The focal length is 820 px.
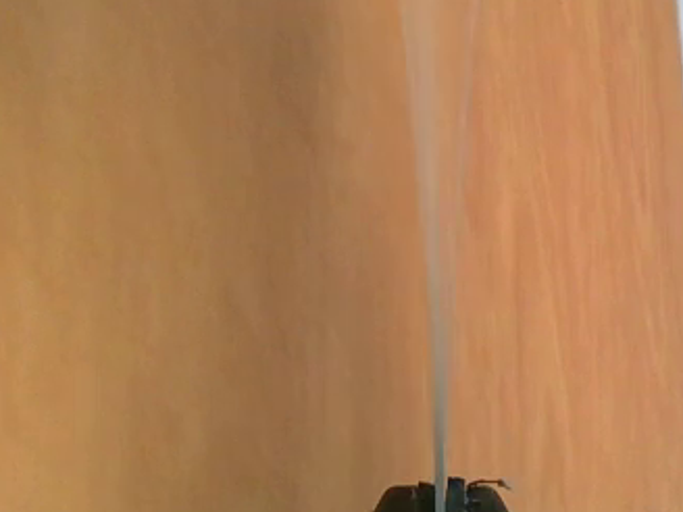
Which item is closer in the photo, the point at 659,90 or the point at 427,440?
the point at 427,440

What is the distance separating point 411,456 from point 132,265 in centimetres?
14.5

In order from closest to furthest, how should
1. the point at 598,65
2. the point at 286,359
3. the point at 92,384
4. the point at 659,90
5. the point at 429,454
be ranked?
the point at 92,384
the point at 286,359
the point at 429,454
the point at 598,65
the point at 659,90

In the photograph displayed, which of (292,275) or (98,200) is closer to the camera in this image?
(98,200)

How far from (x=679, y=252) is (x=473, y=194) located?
200mm

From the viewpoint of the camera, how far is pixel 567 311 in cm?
43.3

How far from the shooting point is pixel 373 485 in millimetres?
336

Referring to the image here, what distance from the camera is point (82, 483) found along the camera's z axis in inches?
10.43

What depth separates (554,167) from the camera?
442 mm

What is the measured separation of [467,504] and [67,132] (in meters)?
0.227

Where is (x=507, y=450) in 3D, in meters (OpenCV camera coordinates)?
(0.080, 0.093, 0.388)

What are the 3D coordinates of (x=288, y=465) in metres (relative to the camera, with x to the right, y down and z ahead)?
(-0.019, 0.078, 0.312)

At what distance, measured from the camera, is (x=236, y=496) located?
0.297 m

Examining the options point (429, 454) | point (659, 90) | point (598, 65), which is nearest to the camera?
point (429, 454)

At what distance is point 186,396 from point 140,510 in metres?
0.039

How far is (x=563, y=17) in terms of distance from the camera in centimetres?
46.8

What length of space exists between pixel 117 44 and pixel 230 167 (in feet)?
0.190

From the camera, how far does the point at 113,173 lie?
0.932ft

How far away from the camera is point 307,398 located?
32.1cm

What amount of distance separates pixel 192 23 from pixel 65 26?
48mm

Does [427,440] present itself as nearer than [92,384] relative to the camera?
No

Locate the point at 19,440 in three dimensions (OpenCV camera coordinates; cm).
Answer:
(-9.5, 5.5, 25.6)

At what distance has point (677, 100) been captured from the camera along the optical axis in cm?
54.3
